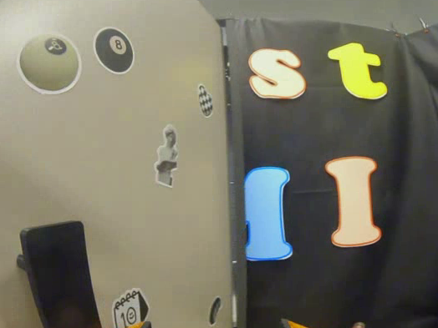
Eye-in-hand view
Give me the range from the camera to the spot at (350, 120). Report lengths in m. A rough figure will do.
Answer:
0.76 m or so.
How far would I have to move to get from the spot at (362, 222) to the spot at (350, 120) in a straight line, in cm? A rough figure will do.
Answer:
Around 35 cm.
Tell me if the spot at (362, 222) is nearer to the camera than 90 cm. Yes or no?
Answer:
Yes.
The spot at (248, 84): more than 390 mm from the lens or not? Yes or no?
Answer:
Yes.
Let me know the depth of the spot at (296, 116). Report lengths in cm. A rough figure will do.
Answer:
Estimated at 80 cm.
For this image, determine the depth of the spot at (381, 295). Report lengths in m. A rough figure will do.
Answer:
About 0.63 m from the camera.
